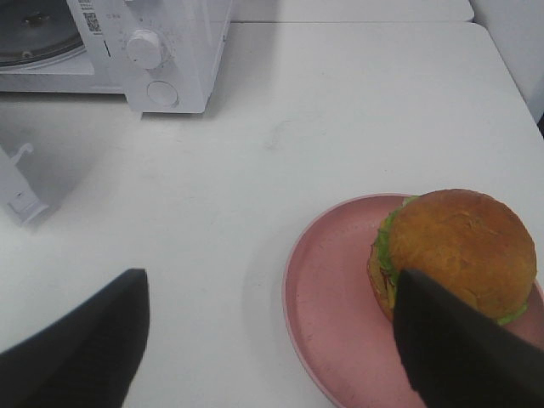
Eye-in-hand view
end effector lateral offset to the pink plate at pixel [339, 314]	6.2 cm to the right.
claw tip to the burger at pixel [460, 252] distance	21.7 cm.
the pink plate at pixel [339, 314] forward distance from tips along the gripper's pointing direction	20.2 cm.
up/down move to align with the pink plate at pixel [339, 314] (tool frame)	16.1 cm down.
